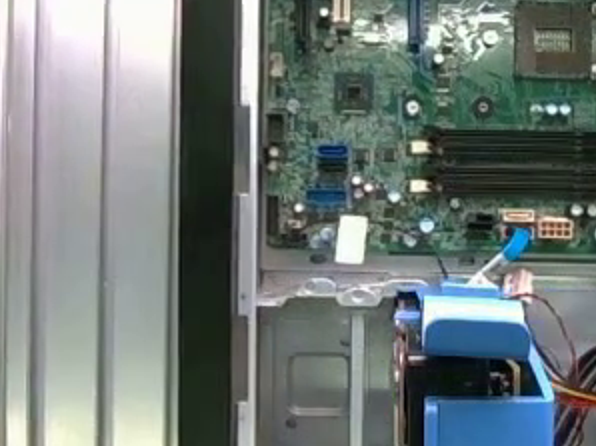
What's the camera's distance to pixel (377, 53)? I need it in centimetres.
~43.6 cm
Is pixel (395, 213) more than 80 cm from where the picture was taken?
no
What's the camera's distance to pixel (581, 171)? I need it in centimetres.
~41.6 cm
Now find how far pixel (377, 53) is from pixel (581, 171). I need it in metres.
~0.128 m
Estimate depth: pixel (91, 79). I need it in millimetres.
~478 mm
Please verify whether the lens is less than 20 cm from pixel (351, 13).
no
